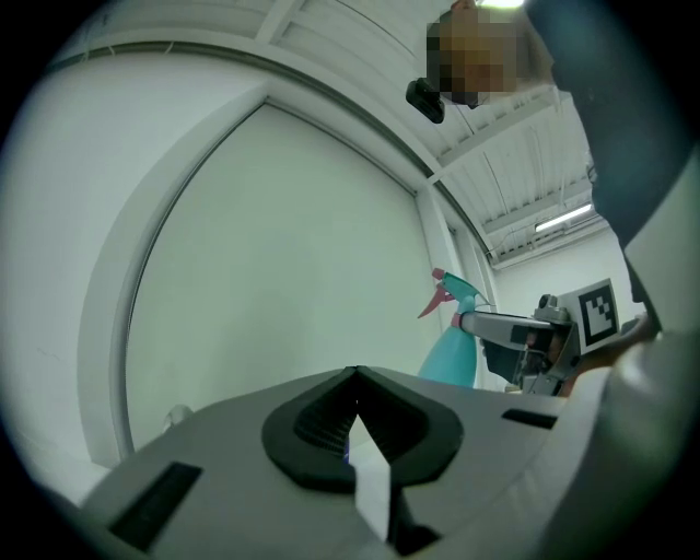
Please tell me the depth of the spot at pixel 324,189 as seen from the camera.
(A) 43.5 cm
(B) 76.0 cm
-> (B) 76.0 cm
Depth comparison between the spot at pixel 423,205 and the spot at pixel 329,164: which is farther?
(A) the spot at pixel 329,164
(B) the spot at pixel 423,205
-> (B) the spot at pixel 423,205
Find the real distance, not the image one, between the spot at pixel 329,164 and the spot at pixel 420,268.
(A) 91.2 cm
(B) 53.9 cm
-> (A) 91.2 cm
So how far away from us is the spot at pixel 340,146 in this picture?
(A) 163.5 cm
(B) 65.4 cm
(C) 41.4 cm
(D) 103.4 cm
-> (D) 103.4 cm
